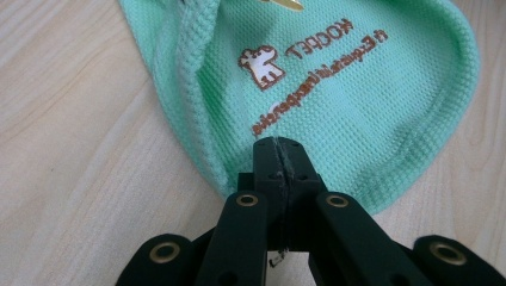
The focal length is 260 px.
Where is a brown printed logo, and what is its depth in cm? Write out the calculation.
Location: (257, 58)
Edge pixels: (250, 49), (278, 80)
Size in the image = √((278 − 250)² + (80 − 49)²) = 42 px
True size ≈ 1.9 cm
Distance from the camera = focal length × true size / size in the image = 260 × 1.9 / 42 = 11.8 cm
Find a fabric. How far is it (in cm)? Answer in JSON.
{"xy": [345, 76], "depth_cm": 13.5}
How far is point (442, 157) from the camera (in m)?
0.126
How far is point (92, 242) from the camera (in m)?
0.099
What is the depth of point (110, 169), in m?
0.108
